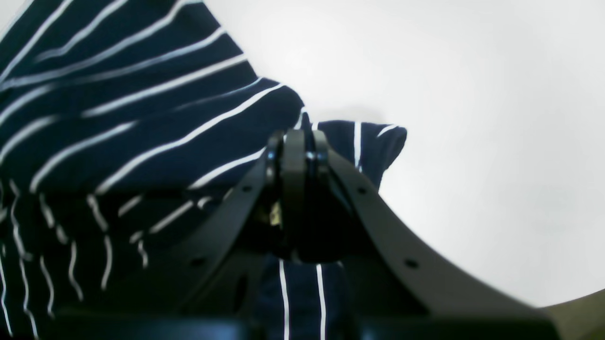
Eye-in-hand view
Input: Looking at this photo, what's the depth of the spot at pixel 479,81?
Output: The spot at pixel 479,81 sits 0.180 metres from the camera.
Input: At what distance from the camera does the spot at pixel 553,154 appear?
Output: The z-distance from the camera to the spot at pixel 553,154 is 0.186 metres.
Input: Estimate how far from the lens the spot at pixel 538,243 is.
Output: From the lens, the spot at pixel 538,243 is about 0.196 metres away.
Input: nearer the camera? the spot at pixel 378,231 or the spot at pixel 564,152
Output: Measured from the camera, the closer of the spot at pixel 378,231 and the spot at pixel 564,152 is the spot at pixel 378,231.
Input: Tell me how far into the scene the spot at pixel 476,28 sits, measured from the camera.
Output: Looking through the camera, the spot at pixel 476,28 is about 0.175 metres away.
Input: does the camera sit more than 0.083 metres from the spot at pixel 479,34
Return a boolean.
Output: True
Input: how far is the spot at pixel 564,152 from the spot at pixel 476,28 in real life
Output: The straight-line distance between the spot at pixel 476,28 and the spot at pixel 564,152 is 0.111 metres.
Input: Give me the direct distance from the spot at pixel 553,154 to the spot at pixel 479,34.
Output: The vector from the spot at pixel 553,154 to the spot at pixel 479,34 has a length of 0.102 metres.
